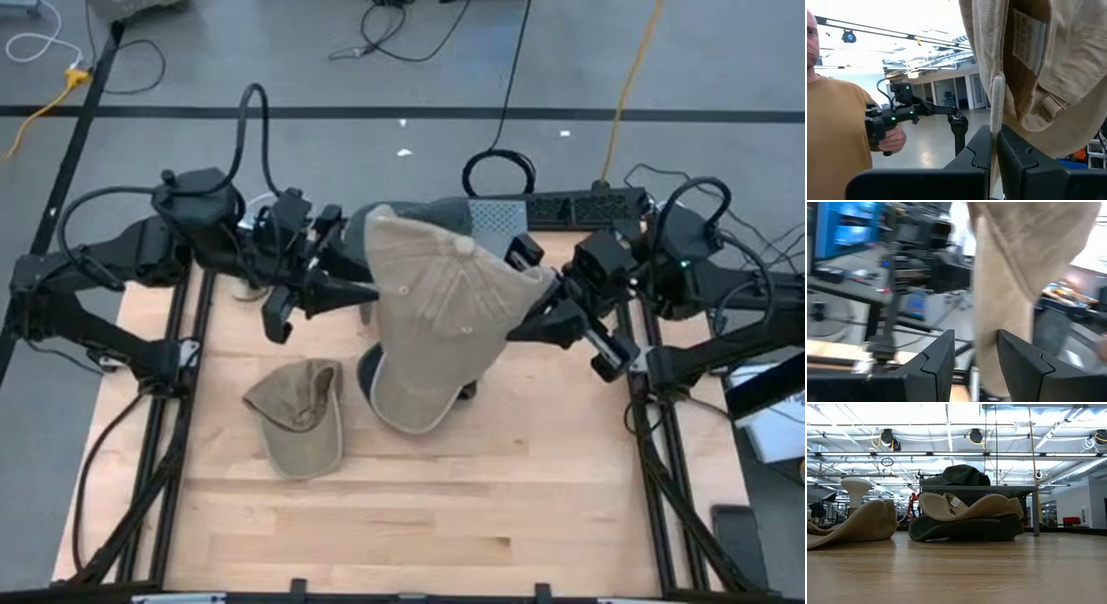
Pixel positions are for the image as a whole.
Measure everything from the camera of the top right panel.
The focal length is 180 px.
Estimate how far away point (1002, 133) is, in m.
0.089
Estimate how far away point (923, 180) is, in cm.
3.5
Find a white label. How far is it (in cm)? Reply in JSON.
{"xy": [1025, 38], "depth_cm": 12.8}
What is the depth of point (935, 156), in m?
3.707
